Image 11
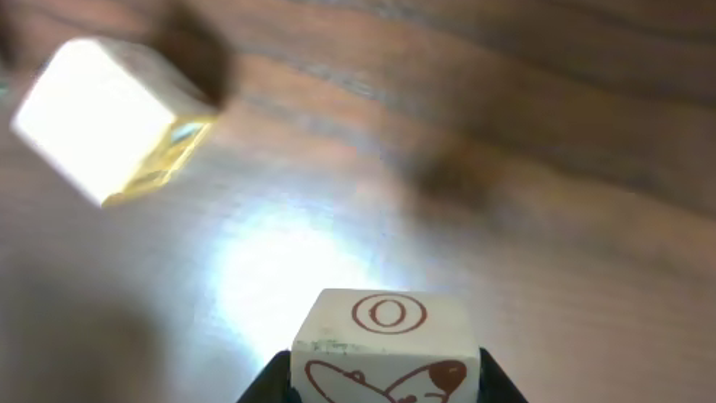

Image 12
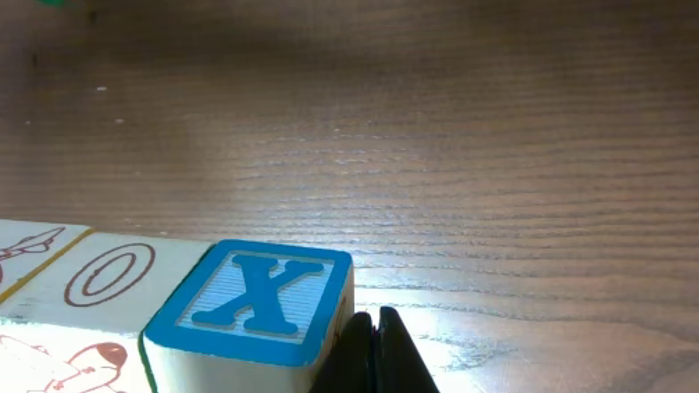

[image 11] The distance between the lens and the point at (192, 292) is 0.164 m.
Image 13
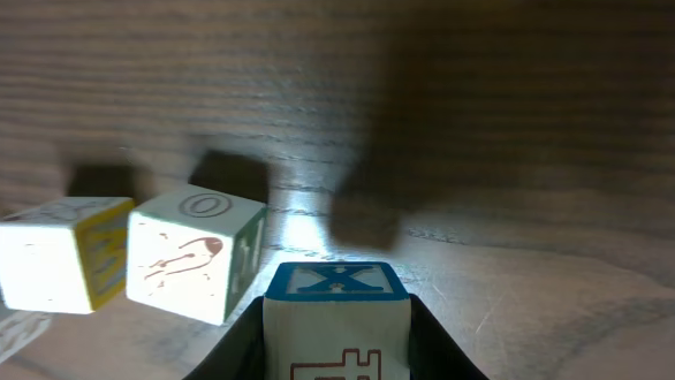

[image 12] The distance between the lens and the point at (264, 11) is 0.203 m.
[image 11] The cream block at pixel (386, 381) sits 0.078 m from the camera.
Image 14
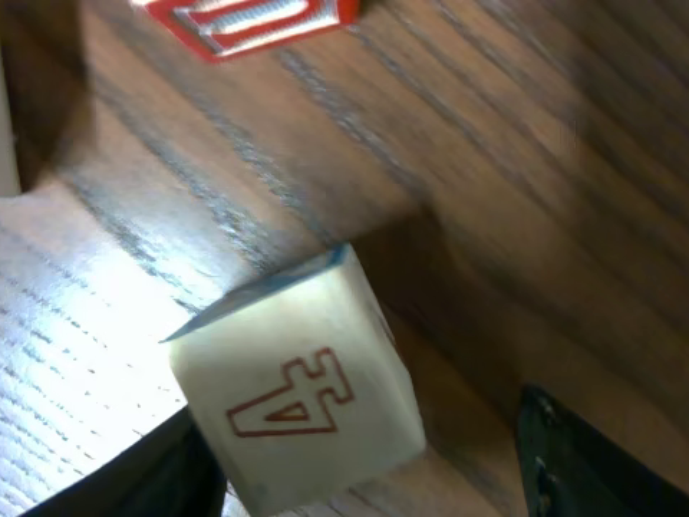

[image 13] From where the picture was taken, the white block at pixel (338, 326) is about 0.077 m away.
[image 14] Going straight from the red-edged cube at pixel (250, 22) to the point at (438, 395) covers 0.081 m.
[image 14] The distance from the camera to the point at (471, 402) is 0.100 m.
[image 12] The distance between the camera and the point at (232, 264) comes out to 0.100 m.
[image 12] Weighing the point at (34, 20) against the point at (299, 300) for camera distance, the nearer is the point at (299, 300).
